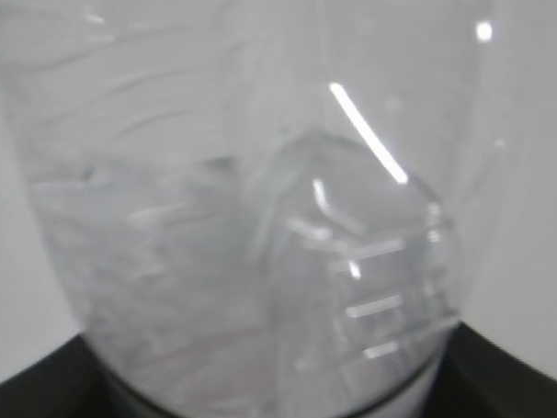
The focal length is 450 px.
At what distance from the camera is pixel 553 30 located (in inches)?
13.55

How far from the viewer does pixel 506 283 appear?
29.3cm

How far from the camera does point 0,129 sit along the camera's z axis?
28.8cm

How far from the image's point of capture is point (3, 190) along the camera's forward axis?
0.982 feet

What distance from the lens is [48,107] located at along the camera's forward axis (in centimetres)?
28.4

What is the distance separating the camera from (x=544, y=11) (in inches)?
13.73

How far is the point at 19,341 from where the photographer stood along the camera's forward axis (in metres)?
0.272

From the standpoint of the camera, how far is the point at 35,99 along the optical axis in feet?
0.933

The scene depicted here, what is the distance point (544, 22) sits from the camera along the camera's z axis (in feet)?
1.136
